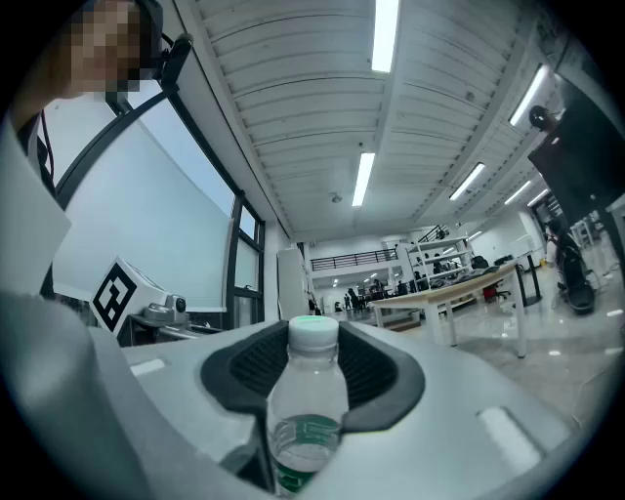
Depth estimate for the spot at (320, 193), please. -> 9.5 ft
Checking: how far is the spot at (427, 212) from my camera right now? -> 11.3 ft
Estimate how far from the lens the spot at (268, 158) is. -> 6.6 ft
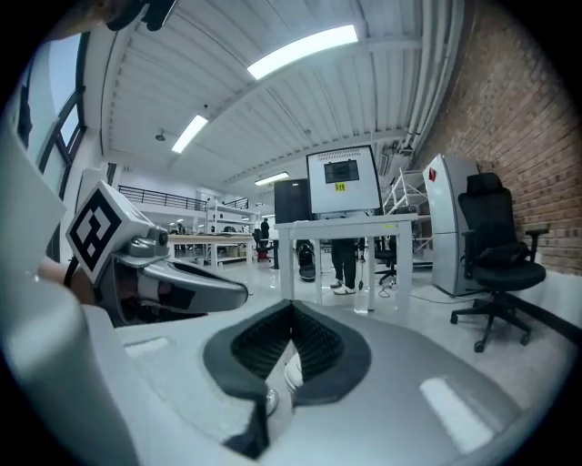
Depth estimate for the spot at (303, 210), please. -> 3.8 ft
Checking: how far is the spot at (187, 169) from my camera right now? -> 10.7 ft
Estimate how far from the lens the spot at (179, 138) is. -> 5.6 ft
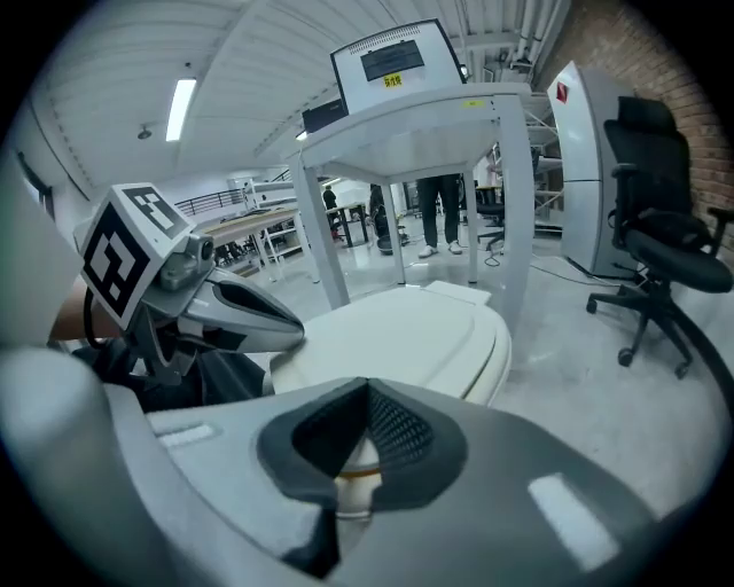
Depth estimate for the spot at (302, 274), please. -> 7.3 ft
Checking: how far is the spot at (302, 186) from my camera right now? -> 1.3 ft
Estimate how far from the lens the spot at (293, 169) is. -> 1.2 ft
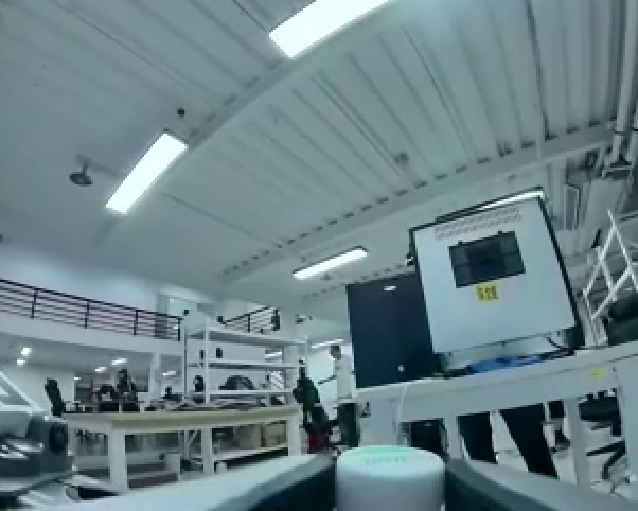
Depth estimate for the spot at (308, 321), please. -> 17.3 ft
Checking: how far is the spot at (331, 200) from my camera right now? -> 11.9 ft
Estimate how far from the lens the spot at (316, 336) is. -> 16.8 ft
